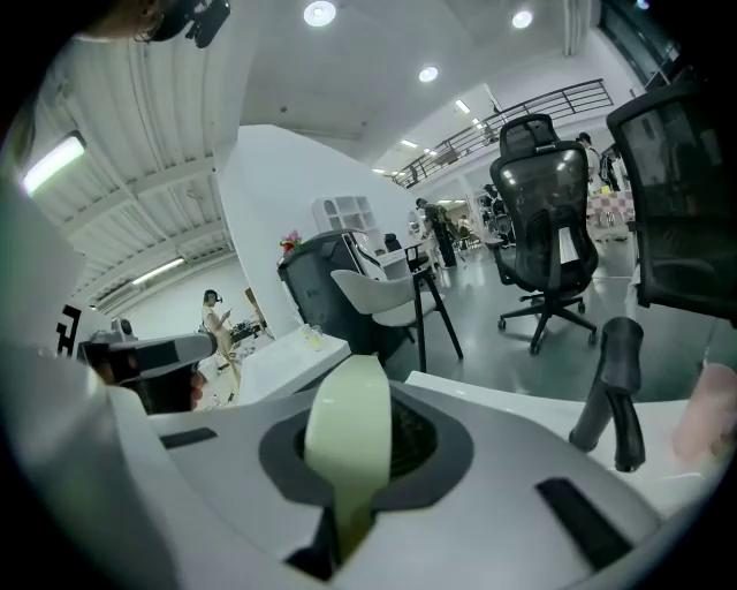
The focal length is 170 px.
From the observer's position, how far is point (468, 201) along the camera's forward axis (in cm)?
460.0

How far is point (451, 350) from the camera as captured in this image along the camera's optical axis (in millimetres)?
1135

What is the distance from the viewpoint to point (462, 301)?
183.1cm

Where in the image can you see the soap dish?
[347,444]

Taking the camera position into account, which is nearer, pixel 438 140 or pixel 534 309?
pixel 534 309

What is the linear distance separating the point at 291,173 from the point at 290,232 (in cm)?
102.8

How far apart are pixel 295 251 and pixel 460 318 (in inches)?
58.09

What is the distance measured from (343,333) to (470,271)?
2612 millimetres

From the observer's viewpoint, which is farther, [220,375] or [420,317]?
[220,375]

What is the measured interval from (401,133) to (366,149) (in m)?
1.535

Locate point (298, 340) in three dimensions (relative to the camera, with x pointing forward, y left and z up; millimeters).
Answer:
(997, 463, -283)

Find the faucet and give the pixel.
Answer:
(613, 393)

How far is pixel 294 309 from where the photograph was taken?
1383 millimetres

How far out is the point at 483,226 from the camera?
4.543m

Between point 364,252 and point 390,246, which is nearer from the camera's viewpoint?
point 364,252

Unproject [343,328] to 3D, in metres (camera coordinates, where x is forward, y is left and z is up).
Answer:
(1.160, 0.208, -0.236)

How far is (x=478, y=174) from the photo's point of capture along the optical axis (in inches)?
165.79

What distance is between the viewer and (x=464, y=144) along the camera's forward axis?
13.074 ft

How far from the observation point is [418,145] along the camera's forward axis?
5.174 m
